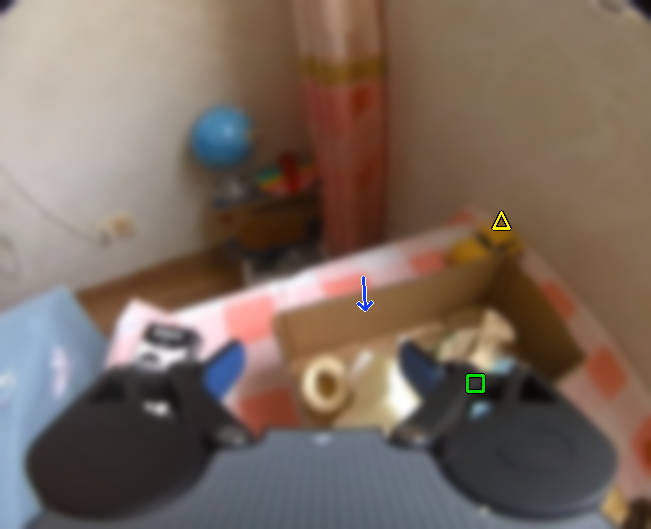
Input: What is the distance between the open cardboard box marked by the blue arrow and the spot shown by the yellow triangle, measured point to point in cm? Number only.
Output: 32
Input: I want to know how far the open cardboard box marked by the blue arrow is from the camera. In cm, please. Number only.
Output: 24
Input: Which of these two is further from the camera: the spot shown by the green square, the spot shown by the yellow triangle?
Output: spot shown by the yellow triangle
